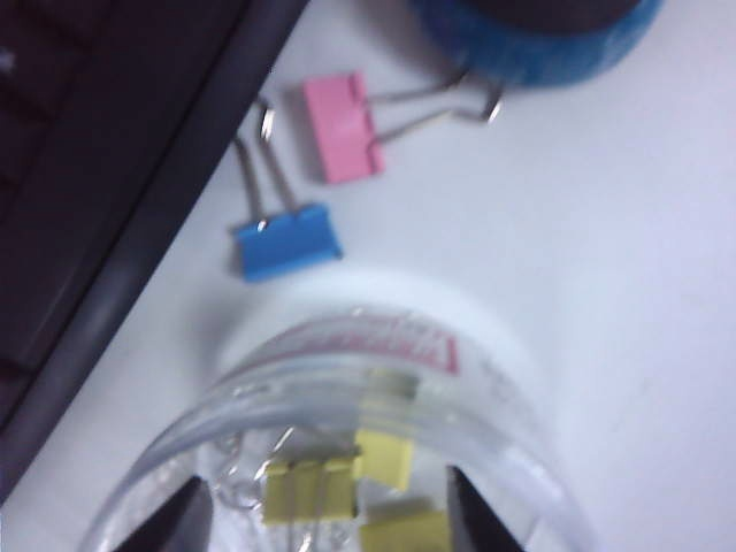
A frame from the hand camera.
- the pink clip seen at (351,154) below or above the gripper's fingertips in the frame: above
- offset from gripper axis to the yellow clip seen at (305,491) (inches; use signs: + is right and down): (-0.4, 1.6)
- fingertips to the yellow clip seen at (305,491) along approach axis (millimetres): 31
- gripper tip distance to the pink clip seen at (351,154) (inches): 3.0
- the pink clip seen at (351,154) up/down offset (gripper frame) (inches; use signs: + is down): -1.7
